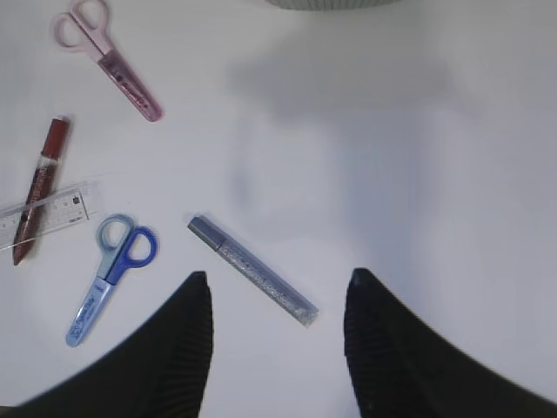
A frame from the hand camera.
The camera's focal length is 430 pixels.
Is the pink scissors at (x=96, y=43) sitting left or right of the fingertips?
left
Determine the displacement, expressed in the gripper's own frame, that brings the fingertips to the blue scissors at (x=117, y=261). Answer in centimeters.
13.2 centimeters left / 13.2 centimeters down / 21.4 centimeters forward
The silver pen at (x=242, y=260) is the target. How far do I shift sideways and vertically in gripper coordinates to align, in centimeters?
2.4 centimeters left / 12.2 centimeters down
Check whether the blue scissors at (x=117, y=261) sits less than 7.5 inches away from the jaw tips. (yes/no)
no
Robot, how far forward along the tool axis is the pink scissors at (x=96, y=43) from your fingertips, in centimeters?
approximately 28.9 centimeters
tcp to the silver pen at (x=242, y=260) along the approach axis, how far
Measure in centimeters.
approximately 19.7 centimeters
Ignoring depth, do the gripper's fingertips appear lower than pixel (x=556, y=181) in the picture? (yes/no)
yes
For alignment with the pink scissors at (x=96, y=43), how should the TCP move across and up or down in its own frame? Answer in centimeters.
14.7 centimeters left / 3.7 centimeters up
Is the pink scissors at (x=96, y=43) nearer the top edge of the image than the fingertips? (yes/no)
yes
